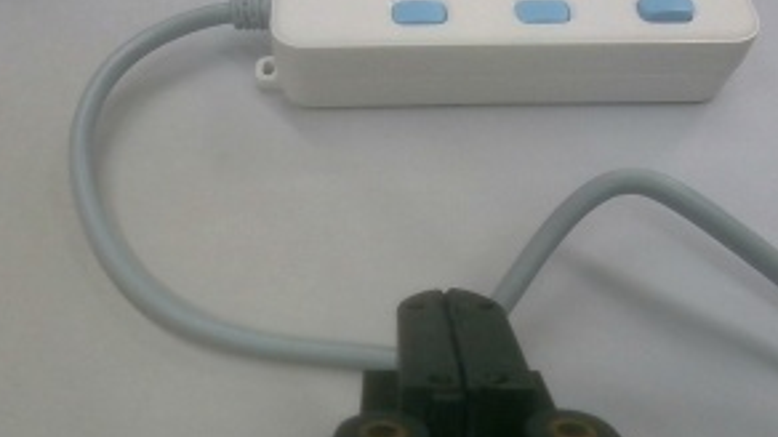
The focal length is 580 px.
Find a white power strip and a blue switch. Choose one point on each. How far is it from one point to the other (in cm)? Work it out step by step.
White power strip: at (385, 41), depth ≈ 18.9 cm
Blue switch: at (667, 6), depth ≈ 19.4 cm
Offset across the image ≈ 9.6 cm
Depth offset = 19.4 − 18.9 = 0.5 cm
Straight-line distance = √(offset across the image² + depth offset²) = √(9.6² + 0.5²) = 9.6 cm
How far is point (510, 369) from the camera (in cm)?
8.5
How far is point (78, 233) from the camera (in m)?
0.189
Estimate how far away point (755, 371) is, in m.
0.170
